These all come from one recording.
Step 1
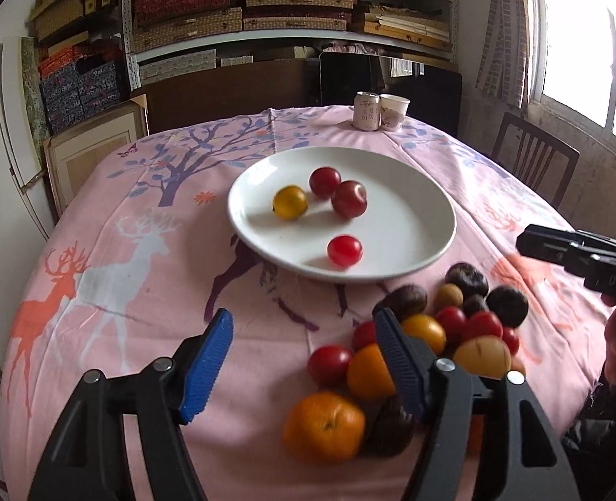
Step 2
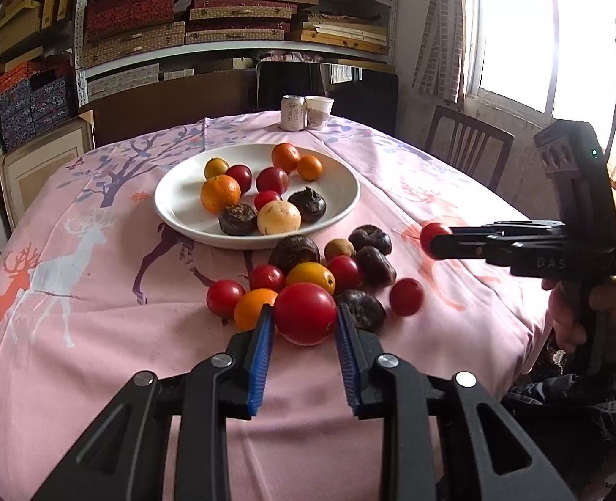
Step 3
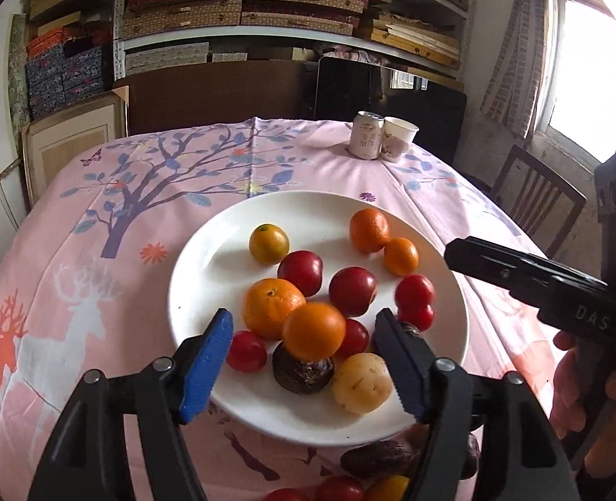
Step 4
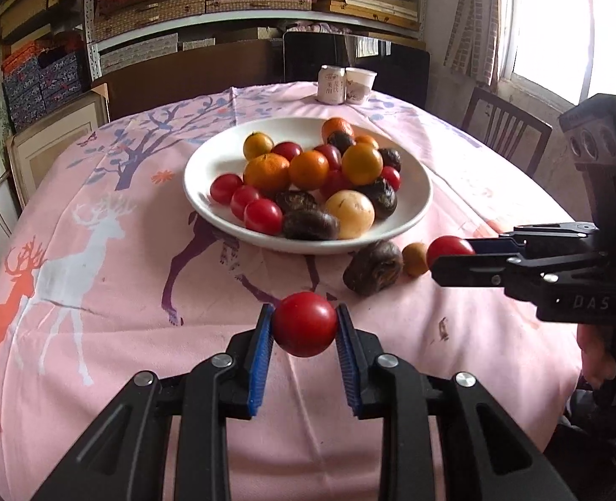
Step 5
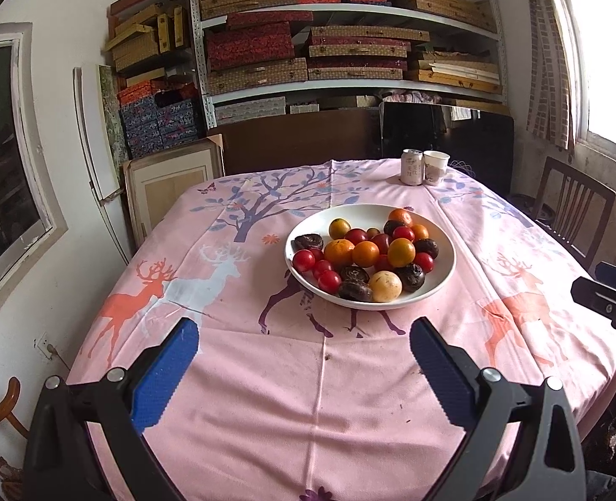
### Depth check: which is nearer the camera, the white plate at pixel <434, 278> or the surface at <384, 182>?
white plate at pixel <434, 278>

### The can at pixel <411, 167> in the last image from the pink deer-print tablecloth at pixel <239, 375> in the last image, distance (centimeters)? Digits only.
62.2

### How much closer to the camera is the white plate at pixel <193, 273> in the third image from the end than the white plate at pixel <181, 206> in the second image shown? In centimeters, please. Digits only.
8.7

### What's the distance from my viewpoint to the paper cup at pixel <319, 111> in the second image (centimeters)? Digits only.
59.2

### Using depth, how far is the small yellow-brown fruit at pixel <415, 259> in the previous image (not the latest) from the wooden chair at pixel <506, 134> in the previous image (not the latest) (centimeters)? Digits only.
94.3

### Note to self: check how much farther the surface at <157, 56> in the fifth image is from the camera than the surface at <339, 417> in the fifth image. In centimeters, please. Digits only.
82.6

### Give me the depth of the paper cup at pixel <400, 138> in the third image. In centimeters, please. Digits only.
46.5

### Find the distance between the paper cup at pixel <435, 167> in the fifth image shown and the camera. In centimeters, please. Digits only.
60.8

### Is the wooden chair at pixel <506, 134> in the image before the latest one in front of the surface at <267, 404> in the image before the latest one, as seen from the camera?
no

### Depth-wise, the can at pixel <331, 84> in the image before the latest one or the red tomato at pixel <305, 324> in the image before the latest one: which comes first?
red tomato

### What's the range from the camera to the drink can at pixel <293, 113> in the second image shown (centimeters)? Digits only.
58.2

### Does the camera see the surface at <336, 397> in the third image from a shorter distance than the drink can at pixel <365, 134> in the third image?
yes

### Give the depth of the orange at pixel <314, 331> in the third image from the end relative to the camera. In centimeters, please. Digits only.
13.8

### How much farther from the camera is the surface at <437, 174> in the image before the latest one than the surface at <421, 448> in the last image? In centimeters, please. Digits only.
16.7

